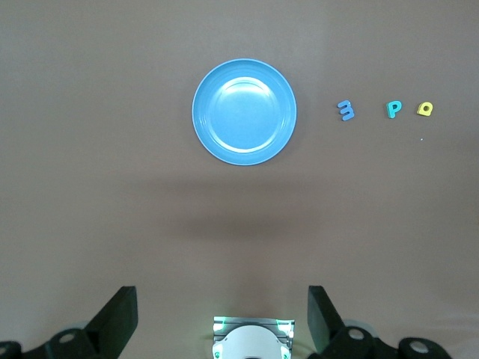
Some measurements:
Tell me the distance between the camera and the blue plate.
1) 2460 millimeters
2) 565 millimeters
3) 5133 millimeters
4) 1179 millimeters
2
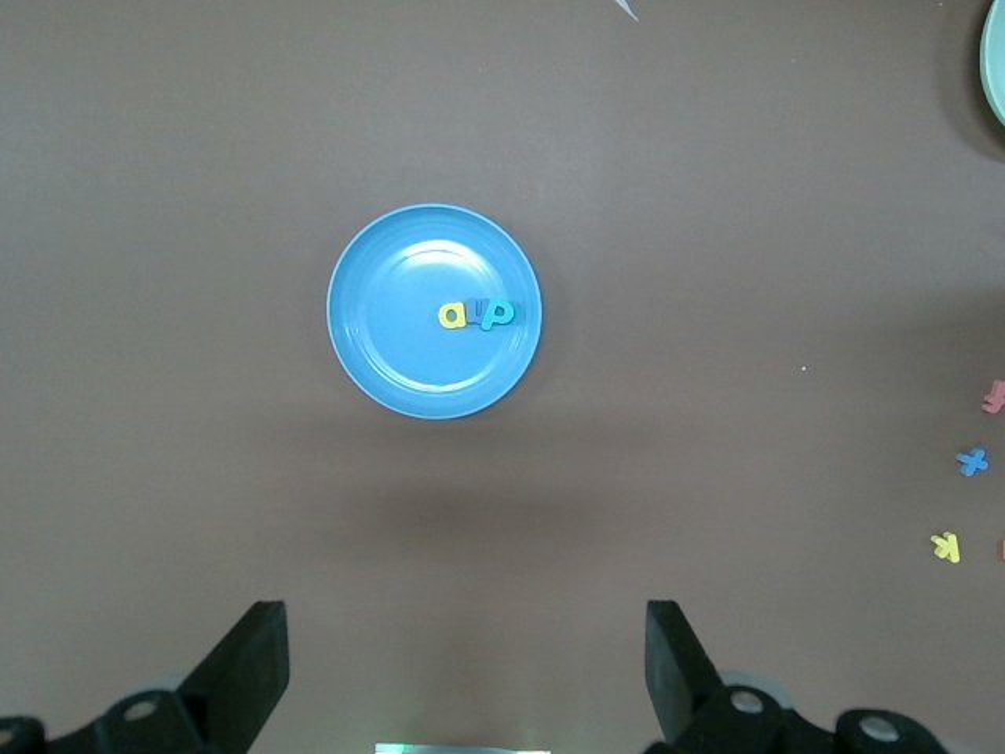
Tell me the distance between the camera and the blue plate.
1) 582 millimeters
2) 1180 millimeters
1
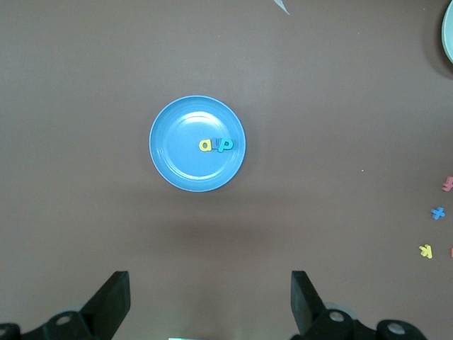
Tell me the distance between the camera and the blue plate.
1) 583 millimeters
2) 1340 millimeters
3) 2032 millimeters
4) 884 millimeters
1
